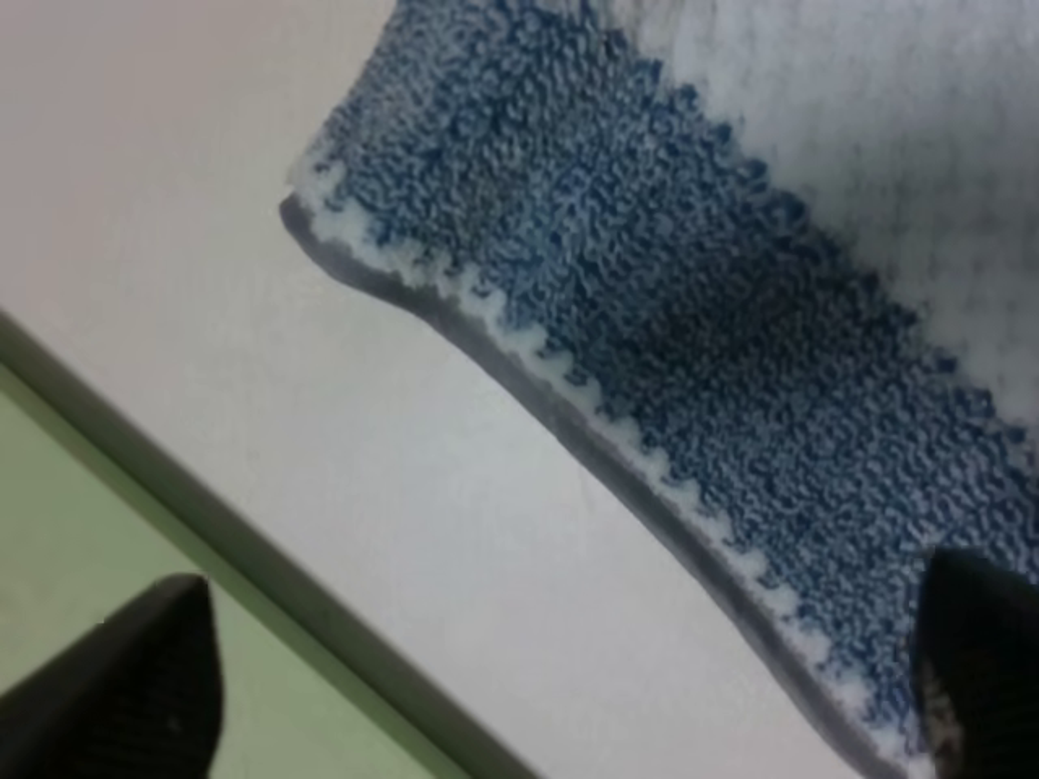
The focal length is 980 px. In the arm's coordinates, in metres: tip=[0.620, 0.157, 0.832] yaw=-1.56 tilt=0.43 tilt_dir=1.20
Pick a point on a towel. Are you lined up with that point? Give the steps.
Towel: pixel (731, 234)
Where the gripper would land: (683, 477)
Error right in the picture ≈ 0.005 m
Error up in the picture ≈ 0.045 m
Picture right, in the arm's axes = (cos(yaw), sin(yaw)) = (cos(-1.56), sin(-1.56)) = (0.011, -1.000)
Picture up, in the arm's axes = (-sin(yaw), cos(yaw)) = (1.000, 0.011)
Move = error right · picture right + error up · picture up = 0.005 · (0.011, -1.000) + 0.045 · (1.000, 0.011) = (0.045, -0.005) m
New position = tip + move = (0.620, 0.157) + (0.045, -0.005) = (0.665, 0.152) m
Distance to move = √(0.045² + (-0.005)²) = 0.045 m
Lined up (within 0.02 m)? 0.045 ≥ 0.02, so no
